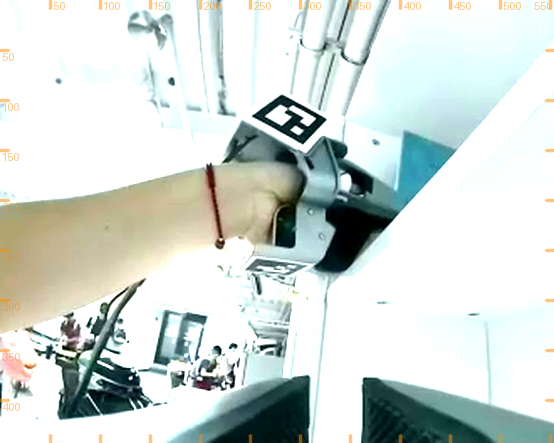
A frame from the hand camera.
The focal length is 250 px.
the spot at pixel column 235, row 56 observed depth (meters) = 1.41
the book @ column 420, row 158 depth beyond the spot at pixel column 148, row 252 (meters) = 0.11
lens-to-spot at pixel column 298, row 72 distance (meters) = 1.01
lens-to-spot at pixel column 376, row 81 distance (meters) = 0.35
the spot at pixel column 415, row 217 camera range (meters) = 0.11
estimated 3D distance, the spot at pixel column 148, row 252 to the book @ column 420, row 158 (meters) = 0.33
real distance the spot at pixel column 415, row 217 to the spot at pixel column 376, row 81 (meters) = 0.33
